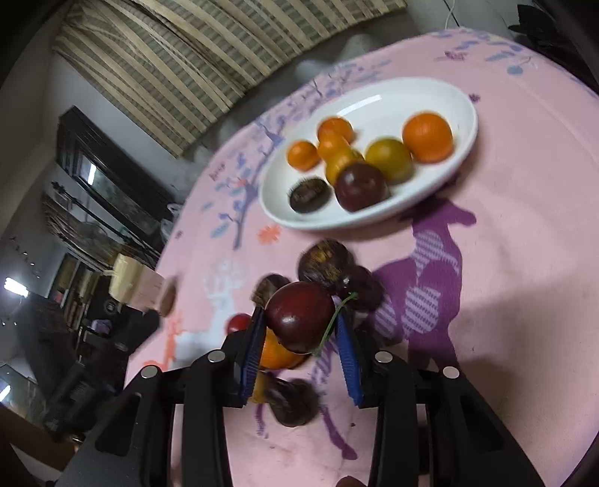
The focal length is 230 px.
the dark red plum, width
No need to be exact.
Answer:
3 cm
Between the dark round fruit seen at [294, 406] and the thin green stem seen at [333, 321], how far is it?
A. 7 cm
B. 12 cm
C. 3 cm
Answer:
A.
